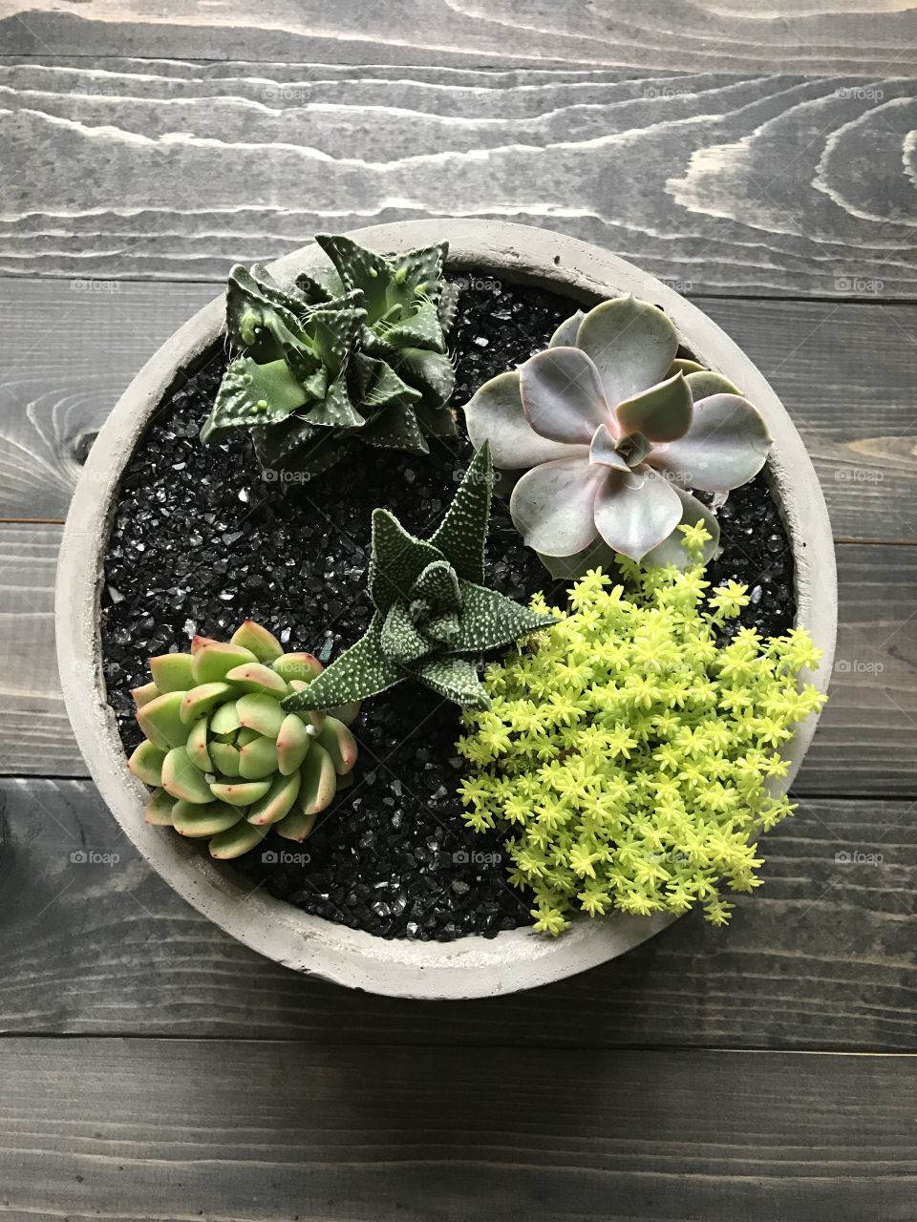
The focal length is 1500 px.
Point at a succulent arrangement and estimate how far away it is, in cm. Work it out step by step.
Location: (560, 684)
Endpoints: (237, 269), (726, 919)
Apparent span = sqrt((726 - 237)^2 + (919 - 269)^2) = 813 px
Actual span: about 25.6 cm
Distance = focal length * actual span / apparent span = 1500 * 25.6 / 813 = 47.2 cm
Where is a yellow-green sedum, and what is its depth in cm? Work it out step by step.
Location: (638, 748)
Endpoints: (536, 928), (734, 583)
Apparent span = sqrt((734 - 536)^2 + (928 - 583)^2) = 398 px
Actual span: about 12.5 cm
Distance = focal length * actual span / apparent span = 1500 * 12.5 / 398 = 47.1 cm
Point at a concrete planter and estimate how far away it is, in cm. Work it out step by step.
Location: (265, 911)
Endpoints: (215, 916), (643, 275)
Apparent span = sqrt((643 - 215)^2 + (916 - 275)^2) = 771 px
Actual span: about 25.4 cm
Distance = focal length * actual span / apparent span = 1500 * 25.4 / 771 = 49.4 cm
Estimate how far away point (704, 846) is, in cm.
46.1
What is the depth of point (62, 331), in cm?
60.4
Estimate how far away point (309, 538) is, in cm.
51.7
